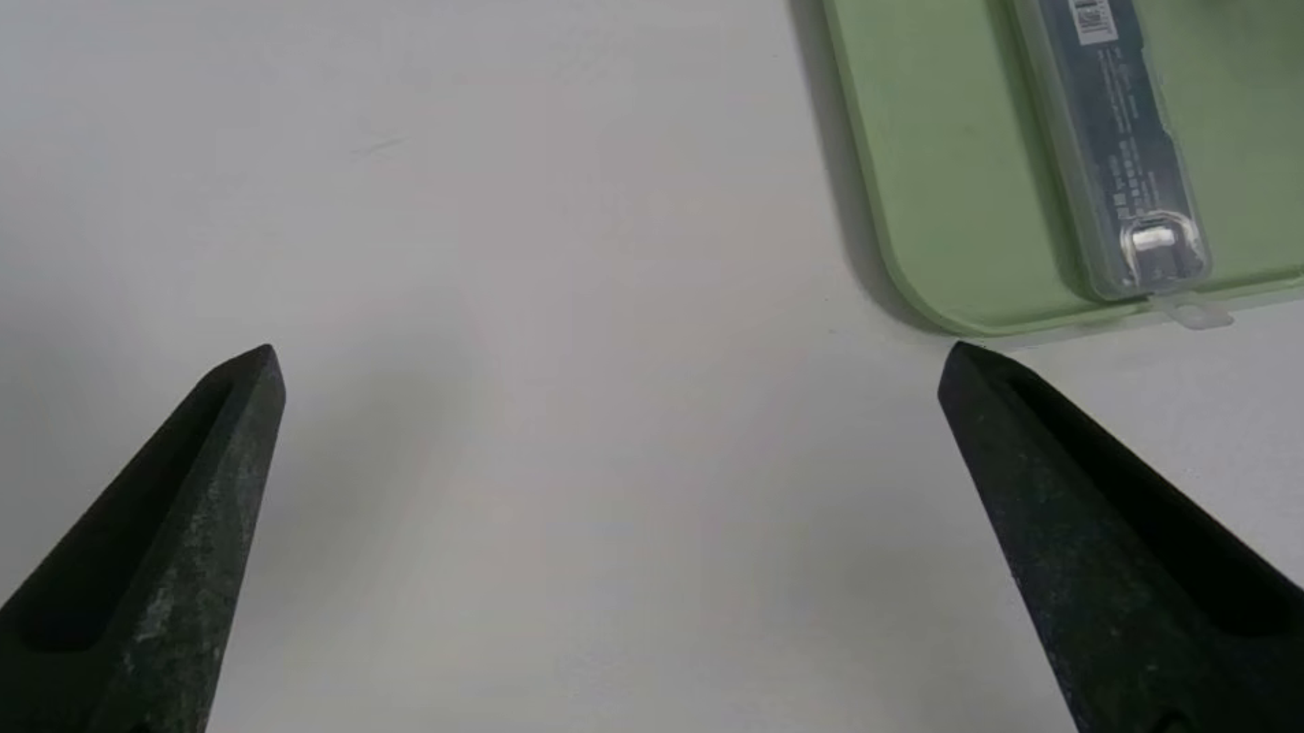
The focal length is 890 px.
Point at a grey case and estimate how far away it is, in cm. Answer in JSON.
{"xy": [1109, 115], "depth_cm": 28.0}
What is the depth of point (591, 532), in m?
0.269
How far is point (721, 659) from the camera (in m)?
0.266
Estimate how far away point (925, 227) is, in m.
0.286
